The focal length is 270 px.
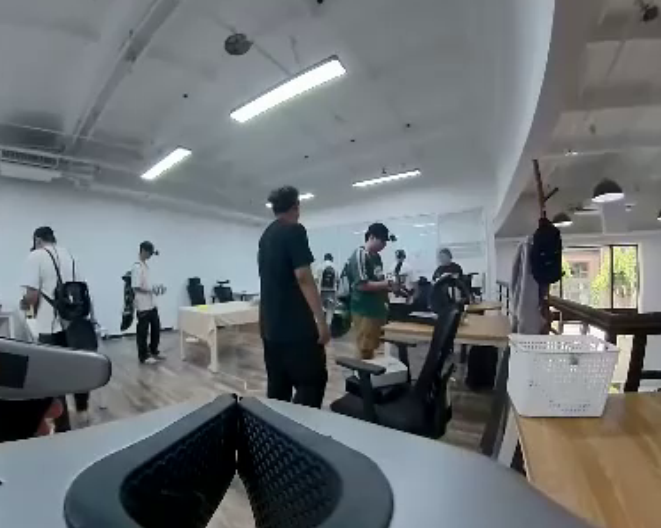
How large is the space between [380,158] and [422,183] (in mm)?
1039

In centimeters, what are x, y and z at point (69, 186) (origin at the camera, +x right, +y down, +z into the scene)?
(-416.5, -136.1, 291.8)

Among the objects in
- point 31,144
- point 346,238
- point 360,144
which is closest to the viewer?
point 31,144

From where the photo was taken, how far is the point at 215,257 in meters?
5.636

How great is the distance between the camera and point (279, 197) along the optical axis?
64.33 inches

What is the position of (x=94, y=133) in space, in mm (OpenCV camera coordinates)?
(-3428, -2104, 2766)

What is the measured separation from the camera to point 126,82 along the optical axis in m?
2.137

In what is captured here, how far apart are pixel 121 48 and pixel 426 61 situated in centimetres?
340.7

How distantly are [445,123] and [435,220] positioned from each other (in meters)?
1.868

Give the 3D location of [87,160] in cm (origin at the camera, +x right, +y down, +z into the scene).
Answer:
(-337.2, -158.9, 264.0)

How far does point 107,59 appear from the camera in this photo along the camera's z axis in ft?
5.315

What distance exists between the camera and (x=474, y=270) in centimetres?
532.7

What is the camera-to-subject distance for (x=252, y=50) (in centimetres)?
237.0

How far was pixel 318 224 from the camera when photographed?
6.549 meters

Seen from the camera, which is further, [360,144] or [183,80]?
[360,144]

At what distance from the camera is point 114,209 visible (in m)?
3.634

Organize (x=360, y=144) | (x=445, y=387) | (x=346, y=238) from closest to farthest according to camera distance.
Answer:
(x=445, y=387)
(x=360, y=144)
(x=346, y=238)

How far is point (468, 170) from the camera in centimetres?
534.3

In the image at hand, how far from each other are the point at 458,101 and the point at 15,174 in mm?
6843

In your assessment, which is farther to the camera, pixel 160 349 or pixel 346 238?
pixel 346 238

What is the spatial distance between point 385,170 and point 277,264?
5189 mm

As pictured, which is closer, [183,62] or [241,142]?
[183,62]

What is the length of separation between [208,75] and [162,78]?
55.9 centimetres
